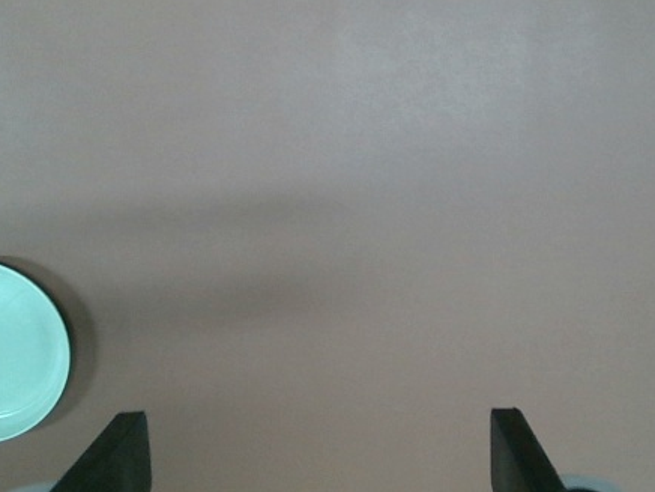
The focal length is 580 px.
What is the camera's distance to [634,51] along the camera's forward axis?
1.871ft

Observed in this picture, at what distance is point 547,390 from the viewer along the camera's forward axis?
64.9 centimetres

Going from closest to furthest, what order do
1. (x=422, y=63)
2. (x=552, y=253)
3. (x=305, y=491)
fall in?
(x=422, y=63)
(x=552, y=253)
(x=305, y=491)

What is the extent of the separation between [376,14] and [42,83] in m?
0.34

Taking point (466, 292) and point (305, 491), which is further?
point (305, 491)

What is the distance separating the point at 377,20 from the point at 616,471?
57.3 centimetres

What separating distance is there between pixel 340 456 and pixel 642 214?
0.43 meters

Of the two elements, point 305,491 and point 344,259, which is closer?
point 344,259

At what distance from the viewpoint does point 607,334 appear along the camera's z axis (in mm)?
635

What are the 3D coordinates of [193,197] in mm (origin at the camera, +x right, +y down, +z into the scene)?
(-139, -51, 612)

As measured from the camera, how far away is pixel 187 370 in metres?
0.65

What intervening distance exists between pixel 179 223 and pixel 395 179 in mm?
231

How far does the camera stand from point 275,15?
1.874 feet

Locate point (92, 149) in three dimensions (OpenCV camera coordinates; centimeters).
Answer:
(-24.1, -9.9, 60.3)

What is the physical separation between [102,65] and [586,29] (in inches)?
19.44

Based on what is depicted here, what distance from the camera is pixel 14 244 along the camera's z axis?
0.63m

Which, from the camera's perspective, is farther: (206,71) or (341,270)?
(341,270)

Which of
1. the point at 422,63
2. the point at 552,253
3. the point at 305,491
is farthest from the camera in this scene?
the point at 305,491

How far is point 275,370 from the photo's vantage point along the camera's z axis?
0.65 meters

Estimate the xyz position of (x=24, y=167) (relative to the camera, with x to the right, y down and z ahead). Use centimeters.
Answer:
(-31.1, -8.1, 60.8)

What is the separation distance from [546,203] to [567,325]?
5.47 inches

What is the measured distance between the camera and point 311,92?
0.59m

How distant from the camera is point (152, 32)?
577 millimetres
